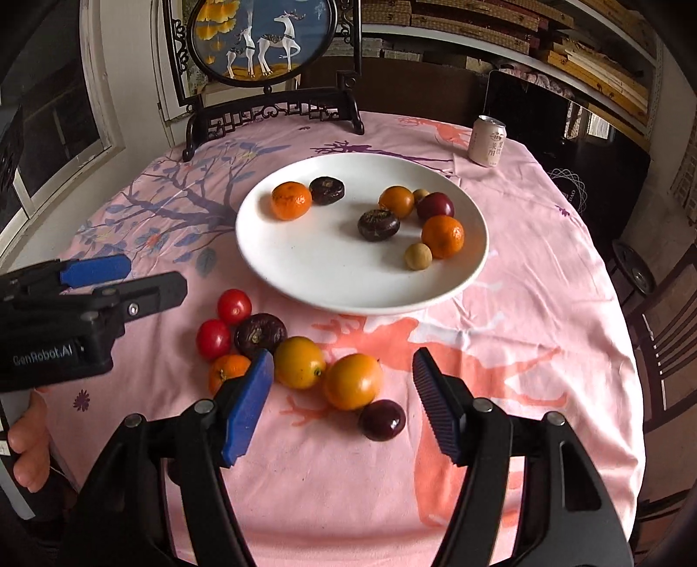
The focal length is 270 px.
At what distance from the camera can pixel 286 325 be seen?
0.213 meters

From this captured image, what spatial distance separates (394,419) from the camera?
14.3cm

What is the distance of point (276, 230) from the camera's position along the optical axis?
272 millimetres

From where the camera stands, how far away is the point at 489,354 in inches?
7.47

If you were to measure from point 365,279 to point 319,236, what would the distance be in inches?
2.84

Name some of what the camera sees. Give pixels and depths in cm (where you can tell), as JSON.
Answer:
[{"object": "small mandarin", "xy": [228, 371]}, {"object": "dark plum", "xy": [382, 420], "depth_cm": 14.3}, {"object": "dark brown fruit", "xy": [327, 190], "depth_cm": 29.0}, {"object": "red plum", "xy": [434, 206], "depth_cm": 25.4}, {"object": "pink tablecloth", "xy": [523, 305], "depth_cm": 21.6}, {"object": "orange fruit", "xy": [395, 202], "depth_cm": 26.4}]

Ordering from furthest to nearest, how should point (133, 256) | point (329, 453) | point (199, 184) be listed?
point (199, 184) → point (133, 256) → point (329, 453)

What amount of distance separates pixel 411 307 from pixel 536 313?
14.2 cm

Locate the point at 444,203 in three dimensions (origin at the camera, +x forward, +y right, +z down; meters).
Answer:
(0.254, 0.103, -0.084)

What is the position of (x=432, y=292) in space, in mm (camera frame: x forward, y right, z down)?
(211, 72, 6)

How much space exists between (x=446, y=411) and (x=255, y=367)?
0.245 ft

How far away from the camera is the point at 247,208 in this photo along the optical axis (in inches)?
10.26

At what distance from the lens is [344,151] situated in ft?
1.351

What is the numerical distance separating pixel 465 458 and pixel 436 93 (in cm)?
123.3

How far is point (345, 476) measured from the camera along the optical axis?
0.458 ft

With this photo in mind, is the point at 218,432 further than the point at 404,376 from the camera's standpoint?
No

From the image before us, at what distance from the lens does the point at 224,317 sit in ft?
0.629

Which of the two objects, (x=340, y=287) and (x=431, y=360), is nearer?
(x=431, y=360)
